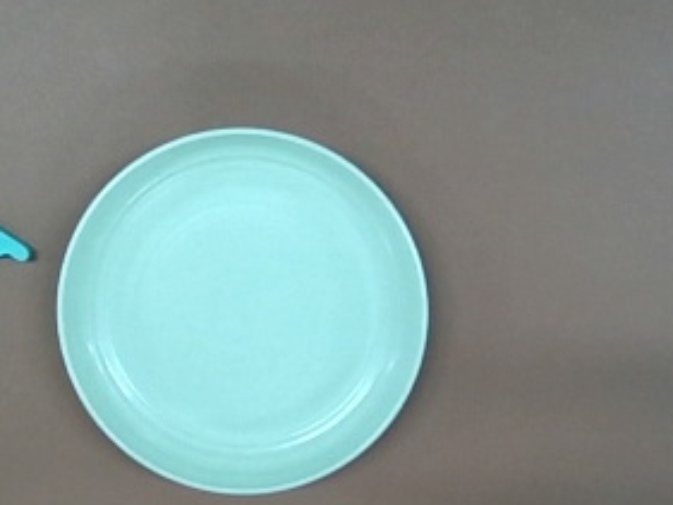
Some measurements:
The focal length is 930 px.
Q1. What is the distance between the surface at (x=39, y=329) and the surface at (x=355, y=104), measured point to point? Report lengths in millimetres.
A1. As the crow flies, the surface at (x=39, y=329) to the surface at (x=355, y=104) is 216 millimeters.

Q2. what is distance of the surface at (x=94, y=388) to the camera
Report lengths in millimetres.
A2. The distance from the camera to the surface at (x=94, y=388) is 502 millimeters.

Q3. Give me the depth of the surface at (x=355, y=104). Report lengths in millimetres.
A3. Along the camera's viewing axis, the surface at (x=355, y=104) is 512 millimeters out.

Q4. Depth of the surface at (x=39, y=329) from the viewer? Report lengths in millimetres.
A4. The distance from the camera to the surface at (x=39, y=329) is 517 millimeters.

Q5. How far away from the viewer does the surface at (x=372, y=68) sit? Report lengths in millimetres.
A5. From where the picture was taken, the surface at (x=372, y=68) is about 510 millimeters away.

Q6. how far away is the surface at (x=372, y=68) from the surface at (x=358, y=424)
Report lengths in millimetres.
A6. Going straight from the surface at (x=358, y=424) to the surface at (x=372, y=68) covers 194 millimeters.

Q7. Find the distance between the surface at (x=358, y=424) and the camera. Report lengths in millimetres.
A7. The camera is separated from the surface at (x=358, y=424) by 512 millimeters.

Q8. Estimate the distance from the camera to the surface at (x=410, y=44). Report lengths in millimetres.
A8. Relative to the camera, the surface at (x=410, y=44) sits at a depth of 510 millimeters.

